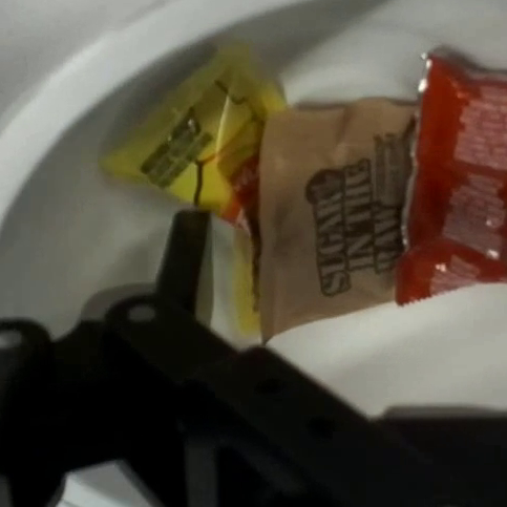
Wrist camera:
[request] After rotating the image 360 degrees, is the yellow sachet at x=188, y=154 on the left or right of the brown sachet at x=337, y=146?
[reply] Left
[request] Sweeping the gripper from the image's left edge toward its right edge, which object does it meet first, the brown sachet at x=337, y=146 or the red sachet at x=505, y=123?
[reply] The brown sachet
[request] Between the yellow sachet at x=188, y=154 and the red sachet at x=505, y=123, which would min() with key set to pixel x return, the red sachet at x=505, y=123 or the yellow sachet at x=188, y=154?
[reply] The yellow sachet
